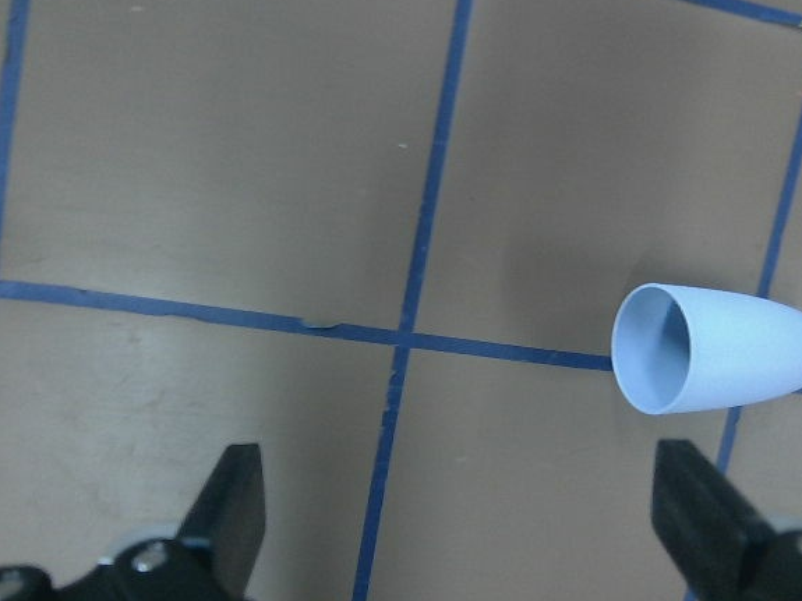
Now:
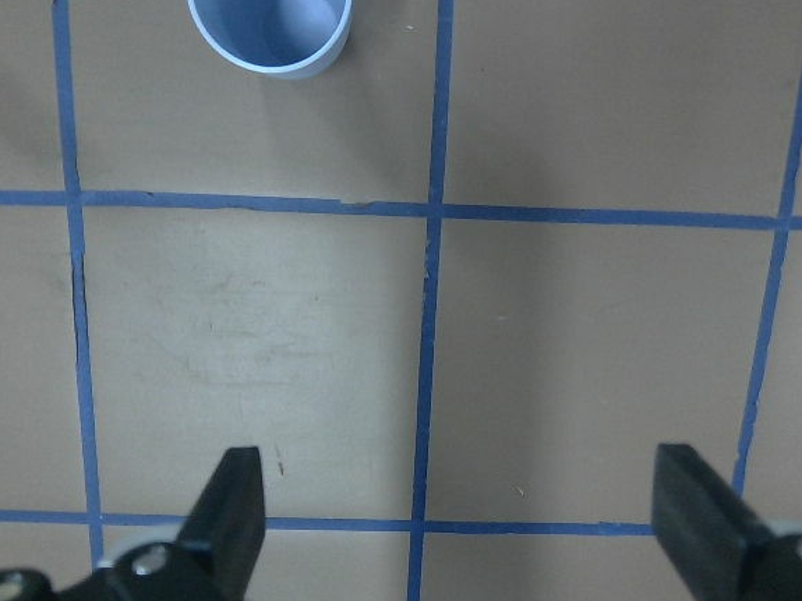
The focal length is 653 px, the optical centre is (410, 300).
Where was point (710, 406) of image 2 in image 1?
hidden
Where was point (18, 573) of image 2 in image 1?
on the gripper
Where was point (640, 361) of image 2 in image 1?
hidden
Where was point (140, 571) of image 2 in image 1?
on the gripper
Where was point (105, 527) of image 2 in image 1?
hidden
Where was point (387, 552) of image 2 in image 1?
out of view
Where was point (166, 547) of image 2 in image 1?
on the gripper
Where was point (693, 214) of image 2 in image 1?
hidden
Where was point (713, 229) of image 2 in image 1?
hidden
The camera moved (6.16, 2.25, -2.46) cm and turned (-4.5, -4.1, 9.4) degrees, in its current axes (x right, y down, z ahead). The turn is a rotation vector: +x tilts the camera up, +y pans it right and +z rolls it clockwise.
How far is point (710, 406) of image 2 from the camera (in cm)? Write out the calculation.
In image 1: hidden, so can't triangulate
Estimated depth ≈ 47.5 cm
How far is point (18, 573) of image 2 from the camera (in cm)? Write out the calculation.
In image 1: it moves with the camera, so can't triangulate
Estimated depth ≈ 9.7 cm
